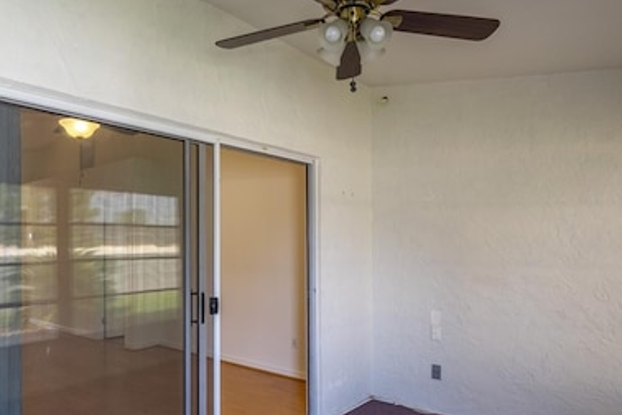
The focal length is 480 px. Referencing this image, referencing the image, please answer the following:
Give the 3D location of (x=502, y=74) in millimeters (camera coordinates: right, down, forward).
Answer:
(1392, -965, 3781)

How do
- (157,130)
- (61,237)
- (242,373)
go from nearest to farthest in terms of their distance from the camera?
(61,237), (157,130), (242,373)

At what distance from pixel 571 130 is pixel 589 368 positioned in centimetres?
166

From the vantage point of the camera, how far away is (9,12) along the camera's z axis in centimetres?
187

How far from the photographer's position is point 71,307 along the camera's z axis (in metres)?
2.03

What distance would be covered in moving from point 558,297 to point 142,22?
3.27 m

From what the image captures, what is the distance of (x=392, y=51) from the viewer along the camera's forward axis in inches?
134

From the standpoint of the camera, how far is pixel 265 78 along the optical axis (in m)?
3.23

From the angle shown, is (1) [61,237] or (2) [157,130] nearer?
(1) [61,237]

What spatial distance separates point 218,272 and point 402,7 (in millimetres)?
1840

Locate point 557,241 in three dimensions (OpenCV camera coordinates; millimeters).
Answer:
(1736, 256, 3606)

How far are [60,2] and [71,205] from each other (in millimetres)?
884

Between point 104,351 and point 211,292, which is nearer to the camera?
point 104,351

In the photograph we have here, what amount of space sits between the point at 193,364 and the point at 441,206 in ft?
7.79

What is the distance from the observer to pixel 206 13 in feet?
9.07

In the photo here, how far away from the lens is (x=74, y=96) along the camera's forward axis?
2.07 meters

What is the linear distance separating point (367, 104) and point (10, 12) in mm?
2958

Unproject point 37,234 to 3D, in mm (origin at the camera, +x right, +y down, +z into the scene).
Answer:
(-1176, 116, 1923)

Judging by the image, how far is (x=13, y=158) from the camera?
1874 millimetres

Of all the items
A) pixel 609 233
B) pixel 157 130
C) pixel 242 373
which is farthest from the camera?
pixel 242 373

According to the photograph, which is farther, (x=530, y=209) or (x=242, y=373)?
(x=242, y=373)

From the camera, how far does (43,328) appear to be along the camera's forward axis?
1.93 m

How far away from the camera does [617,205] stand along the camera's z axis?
3453 mm
